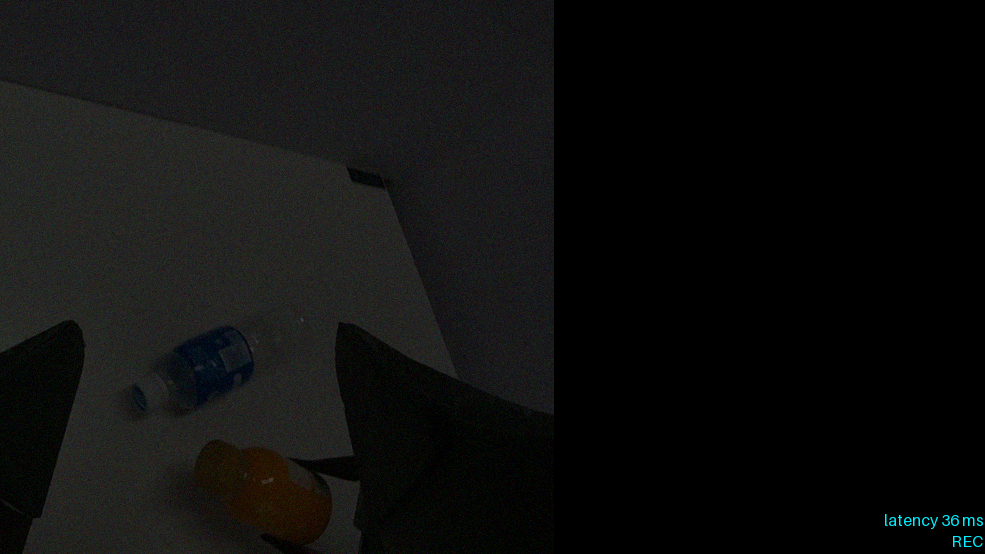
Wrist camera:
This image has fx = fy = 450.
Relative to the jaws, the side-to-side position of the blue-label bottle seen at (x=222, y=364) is 0.3 centimetres right.
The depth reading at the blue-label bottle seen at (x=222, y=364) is 41.6 centimetres.
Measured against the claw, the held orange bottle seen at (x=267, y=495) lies right.
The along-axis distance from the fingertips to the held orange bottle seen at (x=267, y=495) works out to 1.4 centimetres.
